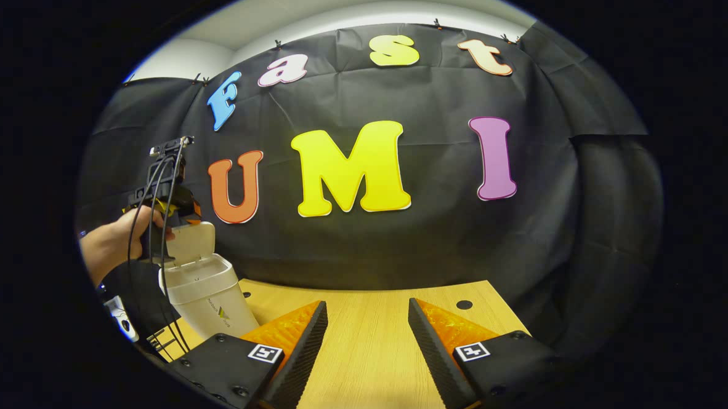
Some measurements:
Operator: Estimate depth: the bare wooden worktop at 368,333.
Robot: 44.6 cm
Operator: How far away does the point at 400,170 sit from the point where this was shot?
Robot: 57.7 cm
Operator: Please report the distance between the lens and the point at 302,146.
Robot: 62.2 cm
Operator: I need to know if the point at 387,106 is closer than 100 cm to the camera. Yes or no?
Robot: yes
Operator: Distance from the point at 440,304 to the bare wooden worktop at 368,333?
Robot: 26.5 cm
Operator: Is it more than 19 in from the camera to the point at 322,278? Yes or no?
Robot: yes
